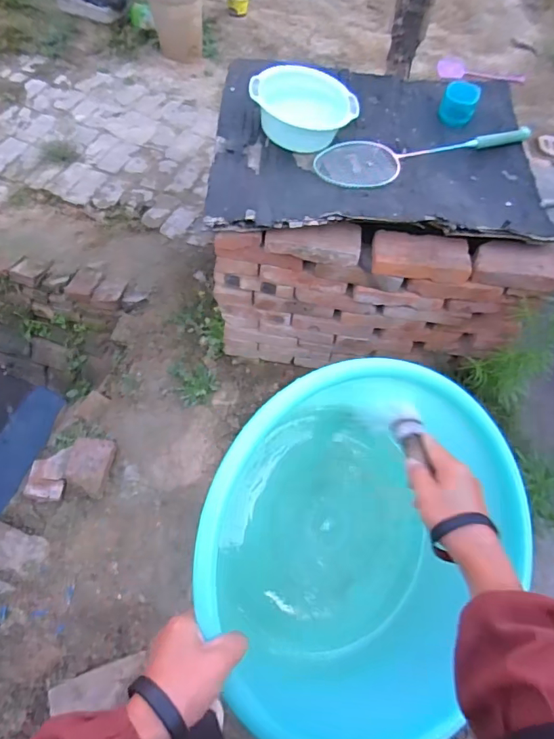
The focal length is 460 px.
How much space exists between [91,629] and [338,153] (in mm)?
1450

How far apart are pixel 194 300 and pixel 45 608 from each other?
42.34 inches

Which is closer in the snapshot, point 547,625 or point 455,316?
point 547,625

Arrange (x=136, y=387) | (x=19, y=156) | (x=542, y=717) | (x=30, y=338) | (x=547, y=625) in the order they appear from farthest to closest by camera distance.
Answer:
1. (x=19, y=156)
2. (x=30, y=338)
3. (x=136, y=387)
4. (x=547, y=625)
5. (x=542, y=717)

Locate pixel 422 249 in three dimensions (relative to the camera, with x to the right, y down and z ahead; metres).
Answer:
(0.354, -0.292, 1.119)

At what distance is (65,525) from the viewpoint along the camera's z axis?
4.457 ft

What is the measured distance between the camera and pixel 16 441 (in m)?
1.88

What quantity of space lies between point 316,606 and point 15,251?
189.2 centimetres

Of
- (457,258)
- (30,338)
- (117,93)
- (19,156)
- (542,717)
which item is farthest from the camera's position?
(117,93)

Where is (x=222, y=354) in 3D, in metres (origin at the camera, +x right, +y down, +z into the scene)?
(-0.191, -0.054, 1.619)

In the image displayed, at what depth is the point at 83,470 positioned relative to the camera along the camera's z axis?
4.544ft

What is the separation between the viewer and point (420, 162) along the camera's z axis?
1273 millimetres

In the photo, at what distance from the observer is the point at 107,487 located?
1.41 meters

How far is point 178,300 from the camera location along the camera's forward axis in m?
1.71

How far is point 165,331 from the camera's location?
1.64 m

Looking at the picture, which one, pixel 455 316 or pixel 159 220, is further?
pixel 159 220

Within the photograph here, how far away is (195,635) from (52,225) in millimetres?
1990

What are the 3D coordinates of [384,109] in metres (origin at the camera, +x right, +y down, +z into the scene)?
(0.327, -0.791, 1.401)

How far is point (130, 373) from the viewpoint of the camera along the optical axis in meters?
1.58

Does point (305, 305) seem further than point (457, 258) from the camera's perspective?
Yes

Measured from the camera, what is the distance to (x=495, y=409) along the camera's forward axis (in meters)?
1.36

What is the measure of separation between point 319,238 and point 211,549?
2.883 feet

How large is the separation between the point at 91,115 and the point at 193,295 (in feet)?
4.40
